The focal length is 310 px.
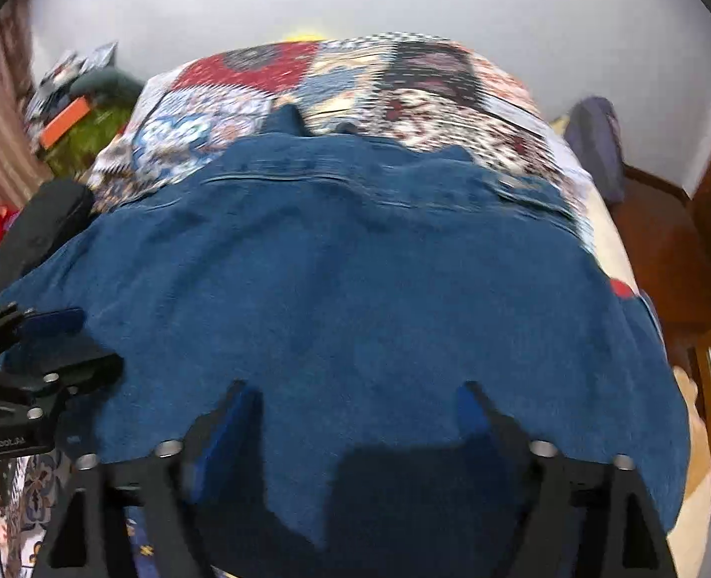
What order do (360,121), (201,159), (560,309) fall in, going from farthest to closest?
(201,159)
(360,121)
(560,309)

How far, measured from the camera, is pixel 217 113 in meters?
0.378

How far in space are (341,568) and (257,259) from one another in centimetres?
14.7

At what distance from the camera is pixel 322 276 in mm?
146

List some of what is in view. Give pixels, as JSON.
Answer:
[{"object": "dark bag", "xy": [594, 142]}]

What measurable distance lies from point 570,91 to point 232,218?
1430 mm

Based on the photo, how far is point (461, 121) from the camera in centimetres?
29.9

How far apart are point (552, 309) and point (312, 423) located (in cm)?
13.4

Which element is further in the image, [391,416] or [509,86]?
[509,86]

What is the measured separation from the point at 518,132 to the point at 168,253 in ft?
1.260

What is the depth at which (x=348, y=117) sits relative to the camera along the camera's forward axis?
0.307m

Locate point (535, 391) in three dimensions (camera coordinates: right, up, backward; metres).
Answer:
(0.082, -0.045, -0.117)

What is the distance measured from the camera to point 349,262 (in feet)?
0.496

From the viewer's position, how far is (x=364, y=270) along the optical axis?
0.491 ft

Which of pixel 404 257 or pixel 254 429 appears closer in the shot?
pixel 254 429

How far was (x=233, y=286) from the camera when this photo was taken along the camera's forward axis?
0.144m

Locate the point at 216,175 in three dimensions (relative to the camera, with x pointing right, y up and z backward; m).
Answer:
(-0.087, 0.073, -0.172)

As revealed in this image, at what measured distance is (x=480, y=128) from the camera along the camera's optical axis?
0.297 metres
